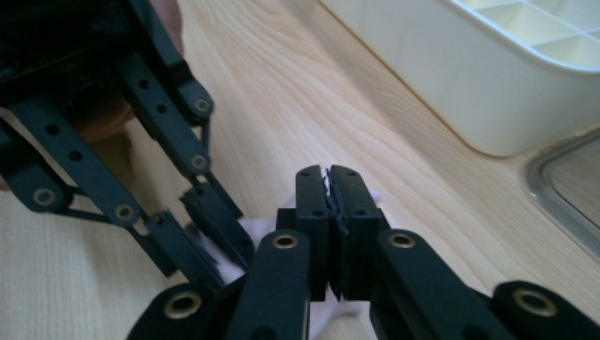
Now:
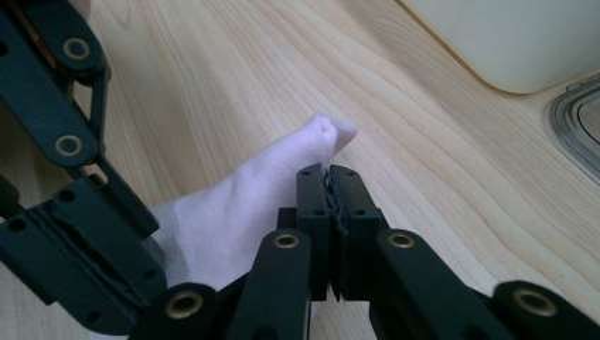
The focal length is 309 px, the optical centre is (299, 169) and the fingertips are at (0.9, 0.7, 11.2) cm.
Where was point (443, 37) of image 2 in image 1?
[434, 107]
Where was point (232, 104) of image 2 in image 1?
[262, 167]
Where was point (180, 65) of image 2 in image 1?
[220, 135]
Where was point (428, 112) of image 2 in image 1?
[421, 173]
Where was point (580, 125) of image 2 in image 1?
[550, 183]
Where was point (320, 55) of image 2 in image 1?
[332, 125]
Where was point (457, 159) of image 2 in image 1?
[447, 213]
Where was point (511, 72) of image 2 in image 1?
[490, 140]
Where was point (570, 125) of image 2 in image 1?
[543, 184]
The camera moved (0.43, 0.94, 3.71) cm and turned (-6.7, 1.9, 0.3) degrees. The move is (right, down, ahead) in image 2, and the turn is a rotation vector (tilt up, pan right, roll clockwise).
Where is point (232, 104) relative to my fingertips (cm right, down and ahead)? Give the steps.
In image 1: (262, 167)
Lens distortion: small
With the camera's turn undone = (262, 167) rotated by (6.7, -1.9, -0.3) degrees = (251, 131)
Parallax in y = 131 - 104 = 27 px
Pixels from centre = 131 - 169 = -38 px
Depth = (focal length * move down - pixels from centre * move ahead) / parallax = (309 * 0.94 - (-38) * 3.71) / 27 = (290.46 - (-140.98)) / 27 = 431.44 / 27 = 16.0 cm
Right of the camera = (x - centre x) * depth / focal length = (232 - 299) * 16.0 / 309 = -3.5 cm
Down from the camera = (y - centre y) * depth / focal length = (104 - 169) * 16.0 / 309 = -3.4 cm
From the fingertips = (right, down, depth) - fingertips = (-3.5, -3.4, 16.0) - (0.9, 0.7, 11.2) = (-4.4, -4.1, 4.8) cm
Would closing now pinch that exact spot? no
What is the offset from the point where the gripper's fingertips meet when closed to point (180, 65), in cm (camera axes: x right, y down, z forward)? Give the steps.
In image 1: (220, 135)
Lens distortion: small
With the camera's turn undone = (220, 135) rotated by (6.7, -1.9, -0.3) degrees = (207, 98)
Parallax in y = 98 - 65 = 33 px
Pixels from centre = 98 - 169 = -71 px
Depth = (focal length * move down - pixels from centre * move ahead) / parallax = (309 * 0.94 - (-71) * 3.71) / 33 = (290.46 - (-263.41)) / 33 = 553.87 / 33 = 16.8 cm
Right of the camera = (x - centre x) * depth / focal length = (180 - 299) * 16.8 / 309 = -6.5 cm
Down from the camera = (y - centre y) * depth / focal length = (65 - 169) * 16.8 / 309 = -5.7 cm
From the fingertips = (right, down, depth) - fingertips = (-6.5, -5.7, 16.8) - (0.9, 0.7, 11.2) = (-7.4, -6.4, 5.6) cm
Would closing now pinch that exact spot? no
